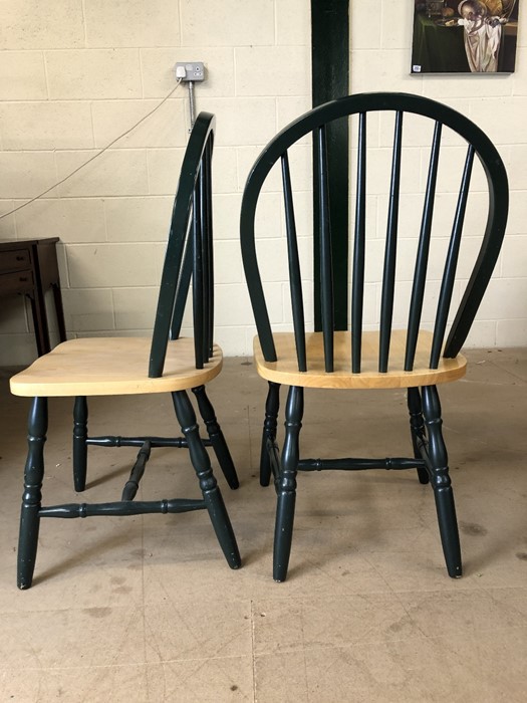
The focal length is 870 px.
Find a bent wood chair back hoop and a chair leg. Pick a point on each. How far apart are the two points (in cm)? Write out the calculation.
Bent wood chair back hoop: pixel (391, 227), depth ≈ 158.1 cm
Chair leg: pixel (287, 482), depth ≈ 168.3 cm
Offset across the image ≈ 51.2 cm
Depth offset = 168.3 − 158.1 = 10.2 cm
Distance = √(offset across the image² + depth offset²) = √(51.2² + 10.2²) = 52.2 cm
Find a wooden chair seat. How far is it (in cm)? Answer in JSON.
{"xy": [113, 368], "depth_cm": 170.2}
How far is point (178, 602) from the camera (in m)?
1.65
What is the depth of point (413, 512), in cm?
196.4
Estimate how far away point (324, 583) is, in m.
1.69
